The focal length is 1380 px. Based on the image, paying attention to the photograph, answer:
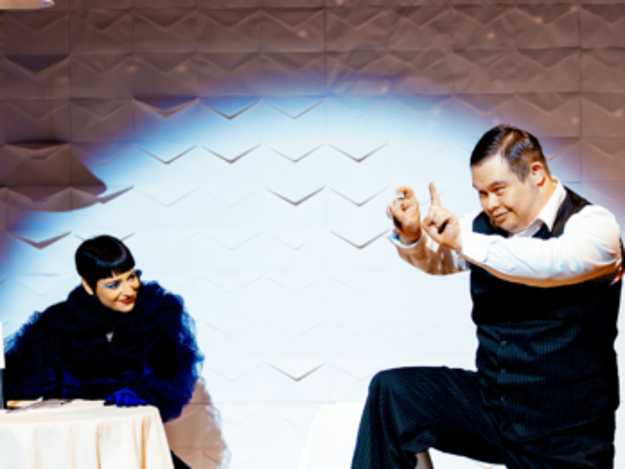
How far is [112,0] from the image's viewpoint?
550 centimetres

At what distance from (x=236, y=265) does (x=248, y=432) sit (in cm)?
66

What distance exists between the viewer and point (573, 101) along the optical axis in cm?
540

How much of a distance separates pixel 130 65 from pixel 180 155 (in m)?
0.41

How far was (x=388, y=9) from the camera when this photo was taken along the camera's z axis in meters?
5.46

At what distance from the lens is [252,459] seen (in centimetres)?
540

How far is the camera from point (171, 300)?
5.03 meters

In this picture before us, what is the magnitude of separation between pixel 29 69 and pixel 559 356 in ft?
9.30

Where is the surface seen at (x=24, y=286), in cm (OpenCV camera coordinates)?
(-114, 21, 547)

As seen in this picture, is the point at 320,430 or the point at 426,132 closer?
the point at 320,430

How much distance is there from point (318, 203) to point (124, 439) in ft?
5.27

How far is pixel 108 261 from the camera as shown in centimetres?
493

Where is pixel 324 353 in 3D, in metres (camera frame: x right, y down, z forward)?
(0.05, 0.46, 5.41)

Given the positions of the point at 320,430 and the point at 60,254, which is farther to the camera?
the point at 60,254

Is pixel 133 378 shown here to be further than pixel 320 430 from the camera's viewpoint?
Yes

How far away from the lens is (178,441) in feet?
17.8

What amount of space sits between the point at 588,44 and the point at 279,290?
5.09 feet

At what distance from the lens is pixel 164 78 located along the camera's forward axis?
5.50m

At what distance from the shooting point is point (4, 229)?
18.0 feet

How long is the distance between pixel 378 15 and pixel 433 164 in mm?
631

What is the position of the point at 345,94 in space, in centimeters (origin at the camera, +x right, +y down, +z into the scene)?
(13, -55, 546)
